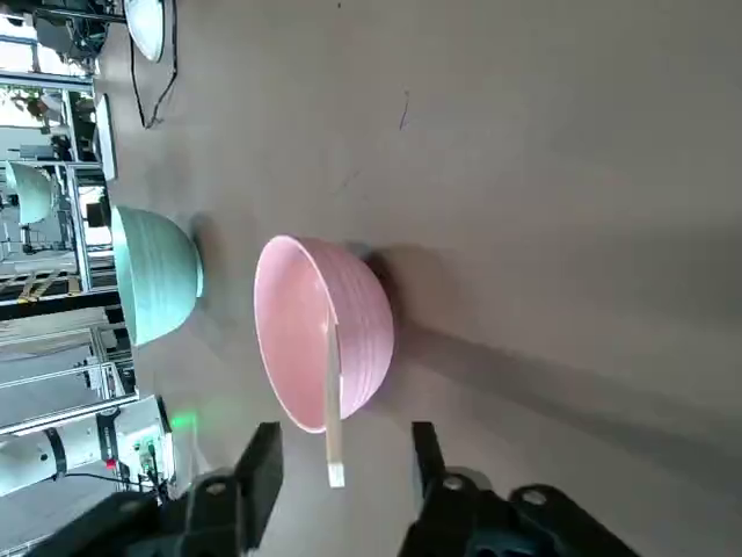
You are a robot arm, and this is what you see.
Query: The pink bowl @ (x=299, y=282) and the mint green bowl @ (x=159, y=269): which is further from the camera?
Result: the mint green bowl
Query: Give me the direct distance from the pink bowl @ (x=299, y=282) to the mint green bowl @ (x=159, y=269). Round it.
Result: 34 centimeters
